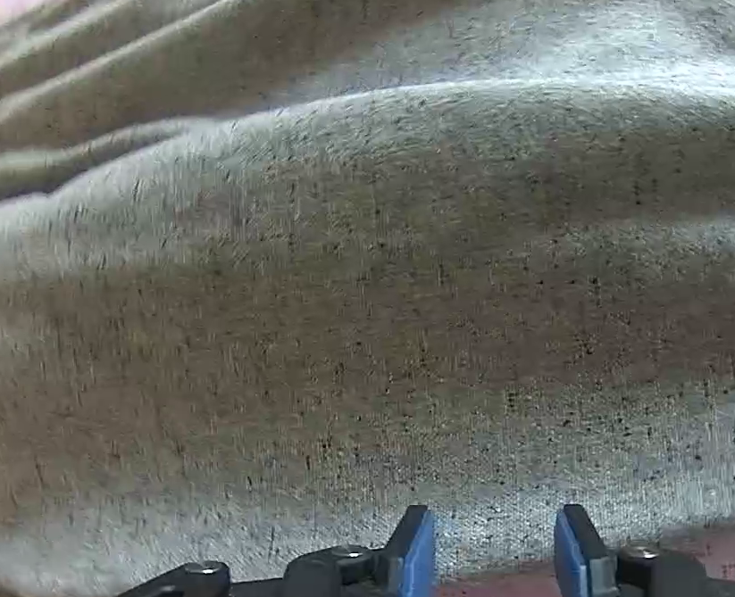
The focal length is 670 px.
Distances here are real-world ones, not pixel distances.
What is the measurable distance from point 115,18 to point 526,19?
204 millimetres

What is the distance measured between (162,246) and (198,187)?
0.023 meters

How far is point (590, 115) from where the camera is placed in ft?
0.640

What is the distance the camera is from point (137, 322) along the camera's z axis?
223 mm

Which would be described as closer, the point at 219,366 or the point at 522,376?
the point at 522,376

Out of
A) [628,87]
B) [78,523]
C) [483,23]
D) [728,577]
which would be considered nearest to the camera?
[728,577]

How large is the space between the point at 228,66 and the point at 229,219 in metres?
0.092

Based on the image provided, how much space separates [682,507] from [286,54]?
22.9cm

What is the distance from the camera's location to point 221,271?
0.217 metres

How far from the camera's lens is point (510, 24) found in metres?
0.247

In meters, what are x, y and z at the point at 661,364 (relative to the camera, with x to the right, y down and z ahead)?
(0.086, 0.019, 0.183)

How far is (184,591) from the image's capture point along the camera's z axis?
0.092 metres

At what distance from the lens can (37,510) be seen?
227 mm

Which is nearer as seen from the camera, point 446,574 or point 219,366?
point 446,574

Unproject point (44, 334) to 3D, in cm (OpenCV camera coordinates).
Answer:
(-12.3, 1.0, 23.0)

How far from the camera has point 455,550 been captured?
0.185 m

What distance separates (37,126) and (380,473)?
0.765ft

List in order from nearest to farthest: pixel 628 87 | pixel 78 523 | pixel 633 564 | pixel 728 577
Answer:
pixel 633 564 < pixel 728 577 < pixel 628 87 < pixel 78 523

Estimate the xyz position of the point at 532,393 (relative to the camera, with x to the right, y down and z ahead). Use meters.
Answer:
(0.049, 0.028, 0.192)

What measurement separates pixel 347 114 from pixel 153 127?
0.097 m

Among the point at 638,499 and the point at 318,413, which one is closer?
the point at 638,499

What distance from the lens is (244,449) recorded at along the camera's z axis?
21.2 centimetres

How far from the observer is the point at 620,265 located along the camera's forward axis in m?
0.188
